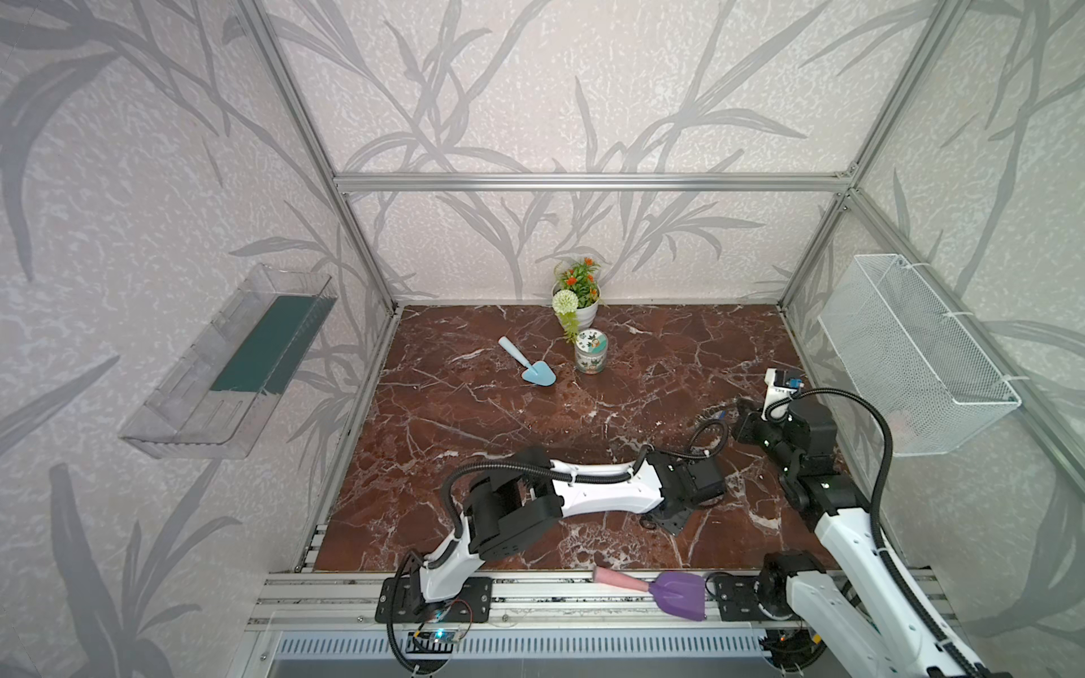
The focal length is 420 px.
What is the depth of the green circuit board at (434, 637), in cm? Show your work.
Actual span ≈ 9.0 cm
Edge pixels: (407, 637), (460, 637)
Span in the image = 460 - 407 = 53 px
Distance from the camera = focal length * actual span / span in the image = 420 * 9.0 / 53 = 71.3 cm
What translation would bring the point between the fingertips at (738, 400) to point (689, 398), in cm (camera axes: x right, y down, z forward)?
-3.5, 2.6, 21.8
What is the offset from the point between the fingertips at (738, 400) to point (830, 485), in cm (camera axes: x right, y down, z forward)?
2.7, 8.0, -24.5
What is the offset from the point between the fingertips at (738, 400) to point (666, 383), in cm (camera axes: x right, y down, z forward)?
-8.5, -0.9, 24.8
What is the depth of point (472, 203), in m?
1.036
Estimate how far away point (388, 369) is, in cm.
109.5
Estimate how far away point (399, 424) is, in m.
0.985
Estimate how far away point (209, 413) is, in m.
0.629
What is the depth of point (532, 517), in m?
0.466
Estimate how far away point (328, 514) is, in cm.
87.7
